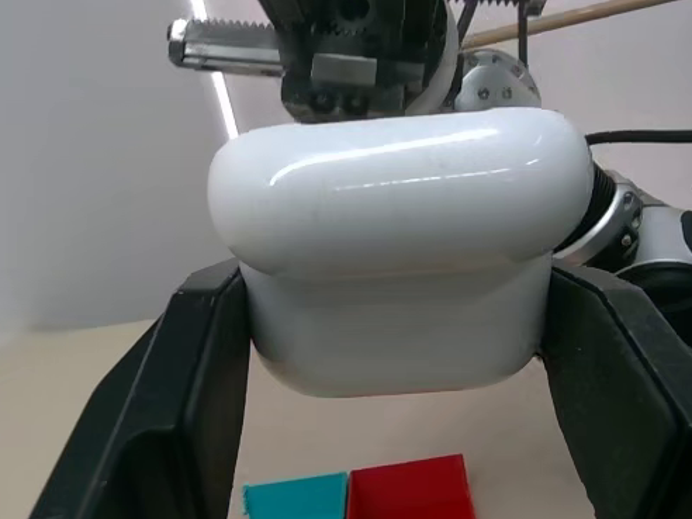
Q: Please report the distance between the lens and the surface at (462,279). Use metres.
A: 0.084 m
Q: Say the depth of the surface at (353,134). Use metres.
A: 0.075 m
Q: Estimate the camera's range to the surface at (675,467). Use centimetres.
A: 6.2 cm
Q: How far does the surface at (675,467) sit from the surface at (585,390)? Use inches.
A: 0.7 in
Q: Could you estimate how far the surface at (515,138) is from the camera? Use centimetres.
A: 7.3 cm
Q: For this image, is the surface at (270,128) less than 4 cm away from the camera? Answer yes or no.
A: no
